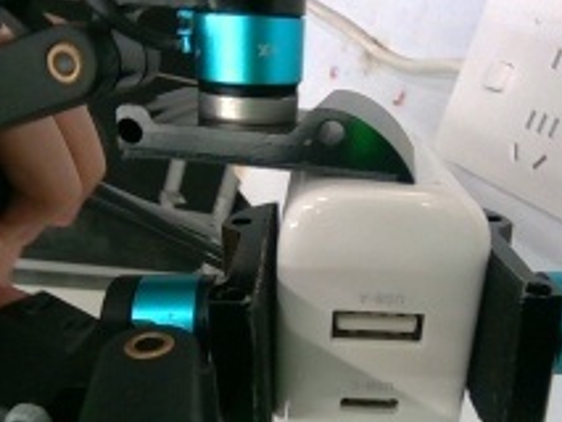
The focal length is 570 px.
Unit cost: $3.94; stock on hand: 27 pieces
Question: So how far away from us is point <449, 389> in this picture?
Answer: 9.3 cm.

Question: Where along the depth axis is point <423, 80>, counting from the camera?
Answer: 34.2 cm.

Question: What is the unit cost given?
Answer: The unit cost is $3.94.

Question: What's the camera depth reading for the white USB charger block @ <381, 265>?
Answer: 8.8 cm.

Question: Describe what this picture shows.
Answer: A white USB charger sits between the black jaws of a gripper with shiny blue parts, with a hand at the left and a white socket panel at the upper right.

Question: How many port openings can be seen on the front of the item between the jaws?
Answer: There are two port openings.

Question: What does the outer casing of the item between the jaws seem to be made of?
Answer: It seems to be made of smooth, glossy plastic.

